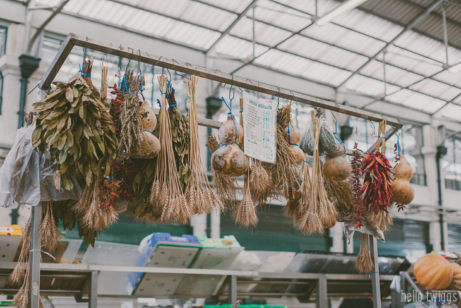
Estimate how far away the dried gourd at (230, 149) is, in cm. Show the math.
Endpoints: (229, 114), (229, 176)
Physical size ≈ 37.2 cm
Apparent size = 176 - 114 = 62 px
Focal length ≈ 430 px
Distance = focal length * physical size / apparent size = 430 * 37.2 / 62 = 258.0 cm
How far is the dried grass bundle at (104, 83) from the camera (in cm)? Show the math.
Endpoints: (104, 62), (103, 101)
Physical size ≈ 21.5 cm
Apparent size = sqrt((104 - 103)^2 + (101 - 62)^2) = 39 px
Distance = focal length * physical size / apparent size = 430 * 21.5 / 39 = 237.1 cm
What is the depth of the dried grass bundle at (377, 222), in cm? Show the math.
Endpoints: (365, 220), (393, 220)
Physical size ≈ 22.0 cm
Apparent size = 393 - 365 = 28 px
Distance = focal length * physical size / apparent size = 430 * 22.0 / 28 = 337.9 cm
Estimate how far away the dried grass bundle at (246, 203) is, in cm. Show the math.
Endpoints: (247, 171), (256, 224)
Physical size ≈ 32.5 cm
Apparent size = sqrt((256 - 247)^2 + (224 - 171)^2) = 54 px
Distance = focal length * physical size / apparent size = 430 * 32.5 / 54 = 258.8 cm
